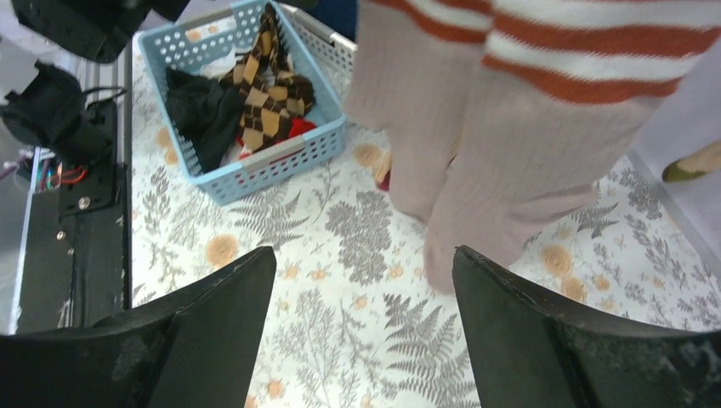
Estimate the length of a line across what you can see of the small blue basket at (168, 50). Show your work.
True size ≈ 21.2 cm
Edges: (167, 125), (318, 67)
Size in pixels = √((318 − 167)² + (125 − 67)²) = 162 px
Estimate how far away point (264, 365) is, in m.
0.413
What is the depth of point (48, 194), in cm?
50.9
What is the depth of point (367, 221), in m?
0.493
